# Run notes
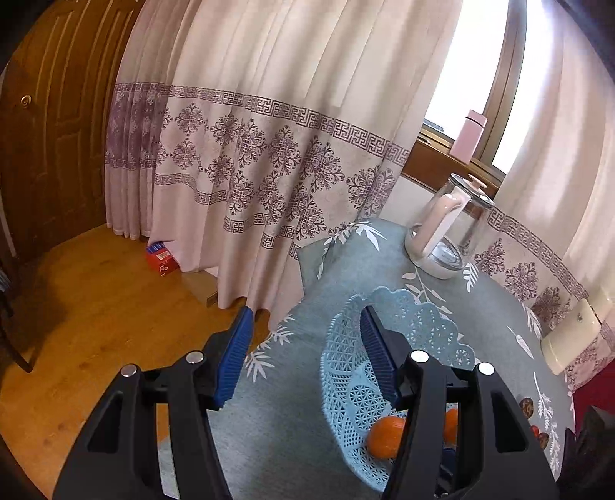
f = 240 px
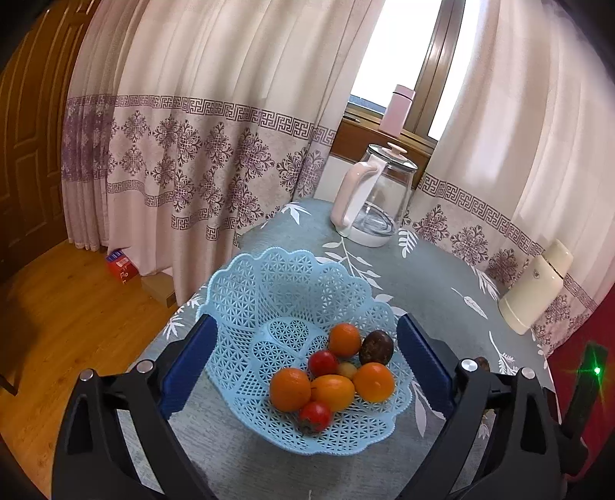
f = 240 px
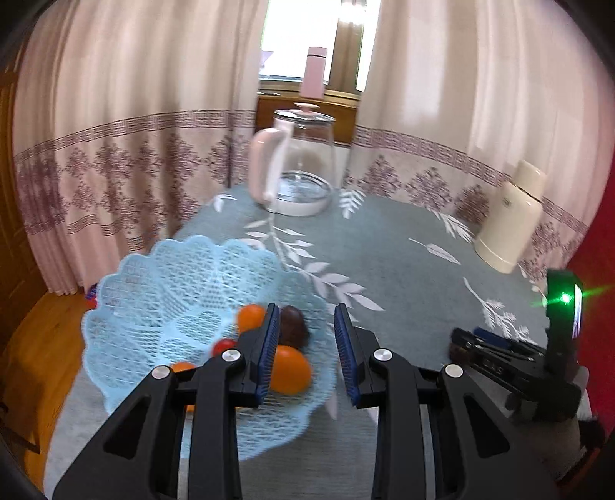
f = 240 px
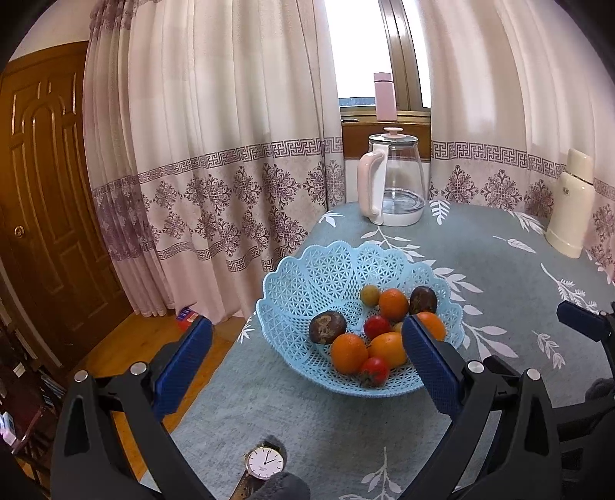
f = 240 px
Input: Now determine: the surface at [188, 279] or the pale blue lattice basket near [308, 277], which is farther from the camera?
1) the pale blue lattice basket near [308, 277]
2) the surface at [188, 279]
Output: 2
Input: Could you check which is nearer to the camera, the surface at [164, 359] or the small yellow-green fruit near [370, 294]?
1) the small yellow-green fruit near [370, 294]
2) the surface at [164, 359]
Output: 2
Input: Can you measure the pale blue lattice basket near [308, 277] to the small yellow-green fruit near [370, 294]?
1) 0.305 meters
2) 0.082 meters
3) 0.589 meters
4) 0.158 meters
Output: 2
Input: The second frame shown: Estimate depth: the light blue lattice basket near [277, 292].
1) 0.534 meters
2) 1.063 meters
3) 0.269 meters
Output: 3
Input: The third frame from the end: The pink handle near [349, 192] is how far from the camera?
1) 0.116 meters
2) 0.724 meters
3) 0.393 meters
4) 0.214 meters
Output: 3
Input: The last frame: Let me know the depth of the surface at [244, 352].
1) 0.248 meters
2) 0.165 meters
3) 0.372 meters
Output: 1
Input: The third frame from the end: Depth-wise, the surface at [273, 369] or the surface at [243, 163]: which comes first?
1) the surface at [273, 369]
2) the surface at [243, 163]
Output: 1
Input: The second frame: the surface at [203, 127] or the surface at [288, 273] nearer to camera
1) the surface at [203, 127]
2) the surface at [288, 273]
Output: 2
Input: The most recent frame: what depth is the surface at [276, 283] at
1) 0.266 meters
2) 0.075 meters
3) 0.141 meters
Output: 1
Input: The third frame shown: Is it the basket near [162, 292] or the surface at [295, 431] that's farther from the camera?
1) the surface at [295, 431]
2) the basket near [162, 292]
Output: 2
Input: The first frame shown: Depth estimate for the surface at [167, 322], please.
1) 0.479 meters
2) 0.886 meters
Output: 2
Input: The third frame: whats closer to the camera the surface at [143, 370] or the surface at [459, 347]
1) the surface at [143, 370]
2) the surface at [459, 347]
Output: 1
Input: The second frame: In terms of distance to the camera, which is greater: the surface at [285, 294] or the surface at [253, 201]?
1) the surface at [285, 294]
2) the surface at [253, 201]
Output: 2
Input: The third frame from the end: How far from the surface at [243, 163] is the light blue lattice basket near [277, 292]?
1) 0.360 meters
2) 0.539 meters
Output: 2
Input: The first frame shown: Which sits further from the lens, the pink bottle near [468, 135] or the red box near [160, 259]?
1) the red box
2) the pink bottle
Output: 1
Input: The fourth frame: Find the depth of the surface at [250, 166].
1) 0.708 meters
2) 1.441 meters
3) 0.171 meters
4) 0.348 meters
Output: 1
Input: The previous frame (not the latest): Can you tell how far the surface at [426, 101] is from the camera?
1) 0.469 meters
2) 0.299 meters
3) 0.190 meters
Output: 1
